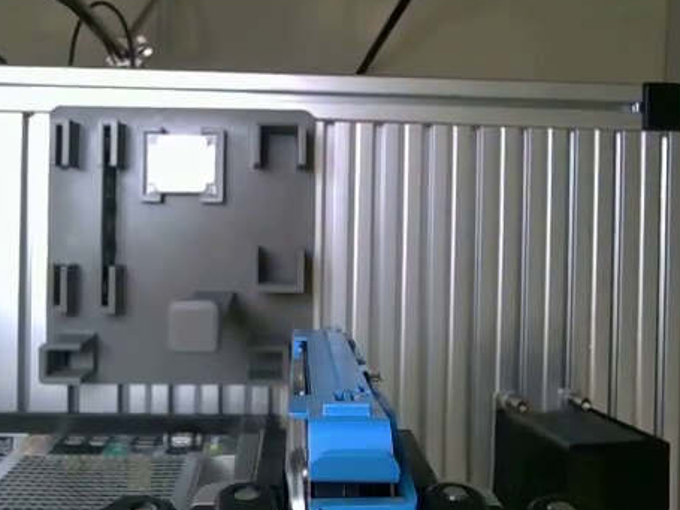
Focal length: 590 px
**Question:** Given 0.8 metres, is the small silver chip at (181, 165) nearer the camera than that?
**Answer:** Yes

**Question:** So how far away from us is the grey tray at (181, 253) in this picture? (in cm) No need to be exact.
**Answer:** 45 centimetres

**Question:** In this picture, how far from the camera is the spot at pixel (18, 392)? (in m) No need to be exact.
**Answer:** 0.45 metres

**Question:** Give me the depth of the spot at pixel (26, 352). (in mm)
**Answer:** 446 millimetres

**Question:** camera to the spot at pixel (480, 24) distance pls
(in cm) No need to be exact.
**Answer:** 133 centimetres

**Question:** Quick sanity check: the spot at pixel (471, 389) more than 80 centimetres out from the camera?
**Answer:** No

